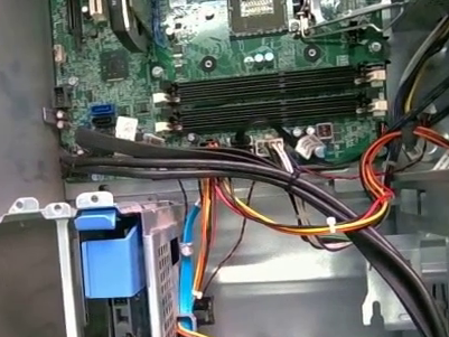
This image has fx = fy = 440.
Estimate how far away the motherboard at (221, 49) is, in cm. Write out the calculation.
Real span ≈ 24.6 cm
Endpoints: (54, 49), (386, 49)
Span in pixels = 386 - 54 = 332 px
Depth = focal length · real span / span in pixels = 440 · 24.6 / 332 = 32.6 cm
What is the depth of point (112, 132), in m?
0.34
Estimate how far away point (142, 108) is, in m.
0.34
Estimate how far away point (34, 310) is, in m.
0.30
